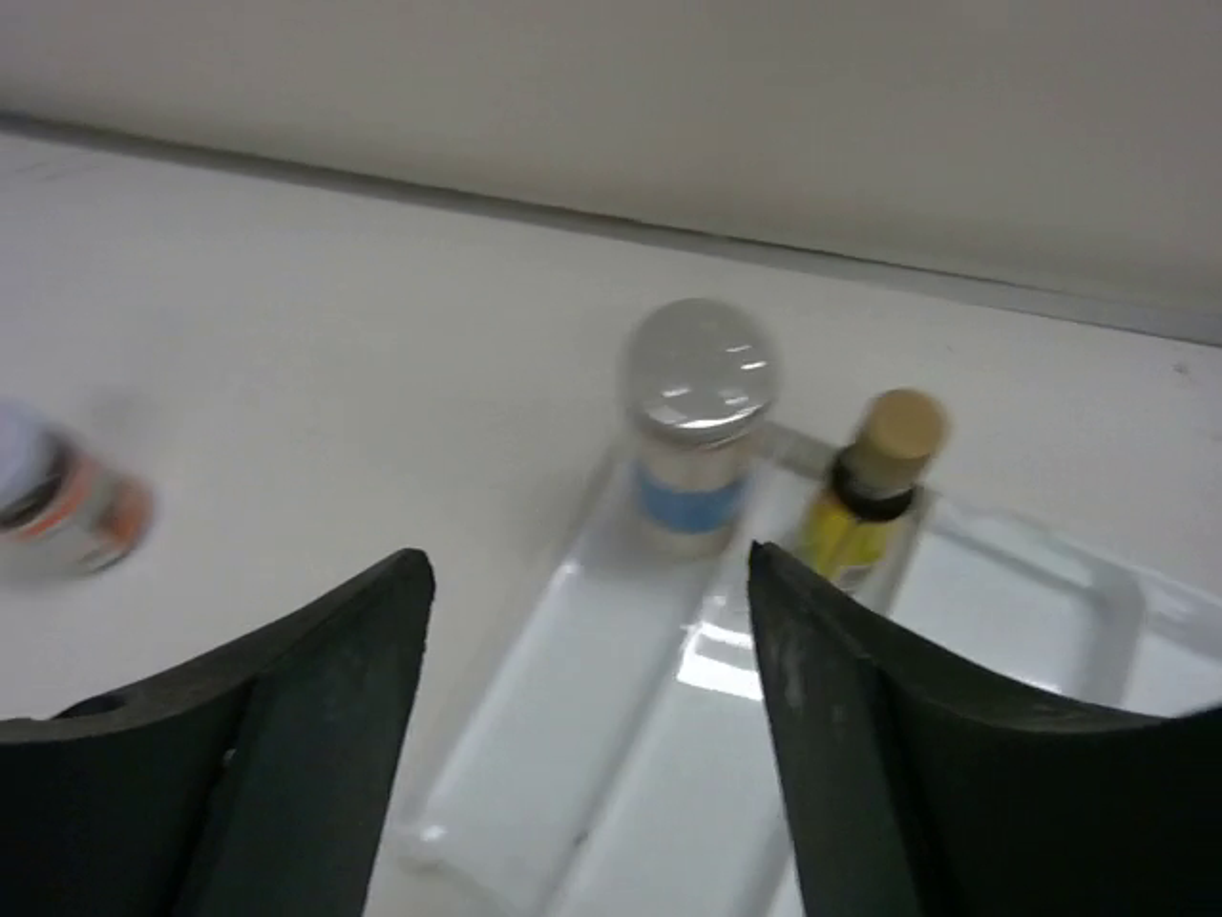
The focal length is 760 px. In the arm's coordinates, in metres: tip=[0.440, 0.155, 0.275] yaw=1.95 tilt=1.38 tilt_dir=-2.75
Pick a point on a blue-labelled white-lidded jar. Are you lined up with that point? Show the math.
Blue-labelled white-lidded jar: pixel (701, 381)
Spot straight below the gripper: (638, 749)
Offset right in the image ≈ 0.031 m
Offset up in the image ≈ 0.101 m
Image right, in the arm's axes = (cos(yaw), sin(yaw)) = (cos(1.95), sin(1.95)) = (-0.370, 0.929)
Image up, in the arm's axes = (-sin(yaw), cos(yaw)) = (-0.929, -0.370)
Move = offset right × image right + offset up × image up = 0.031 × (-0.370, 0.929) + 0.101 × (-0.929, -0.370) = (-0.105, -0.009) m
Goal = tip + move = (0.440, 0.155) + (-0.105, -0.009) = (0.335, 0.146) m
Length of the move = √((-0.105)² + (-0.009)²) = 0.105 m
Lined up (within 0.02 m)? 0.105 ≥ 0.02, so no
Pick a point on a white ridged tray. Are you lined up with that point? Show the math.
White ridged tray: pixel (604, 788)
Spot straight below the gripper: (638, 749)
Offset right in the image ≈ -0.017 m
Offset up in the image ≈ -0.017 m
Image right, in the arm's axes = (cos(yaw), sin(yaw)) = (cos(1.95), sin(1.95)) = (-0.370, 0.929)
Image up, in the arm's axes = (-sin(yaw), cos(yaw)) = (-0.929, -0.370)
Move = offset right × image right + offset up × image up = -0.017 × (-0.370, 0.929) + (-0.017) × (-0.929, -0.370) = (0.022, -0.010) m
Goal = tip + move = (0.440, 0.155) + (0.022, -0.010) = (0.462, 0.145) m
Length of the move = √(0.022² + (-0.010)²) = 0.024 m
Lined up (within 0.02 m)? 0.024 ≥ 0.02, so no
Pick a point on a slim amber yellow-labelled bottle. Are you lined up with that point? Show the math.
Slim amber yellow-labelled bottle: pixel (860, 507)
Spot straight below the gripper: (638, 749)
Offset right in the image ≈ 0.092 m
Offset up in the image ≈ 0.070 m
Image right, in the arm's axes = (cos(yaw), sin(yaw)) = (cos(1.95), sin(1.95)) = (-0.370, 0.929)
Image up, in the arm's axes = (-sin(yaw), cos(yaw)) = (-0.929, -0.370)
Move = offset right × image right + offset up × image up = 0.092 × (-0.370, 0.929) + 0.070 × (-0.929, -0.370) = (-0.099, 0.060) m
Goal = tip + move = (0.440, 0.155) + (-0.099, 0.060) = (0.341, 0.215) m
Length of the move = √((-0.099)² + 0.060²) = 0.116 m
Lined up (within 0.02 m)? 0.116 ≥ 0.02, so no
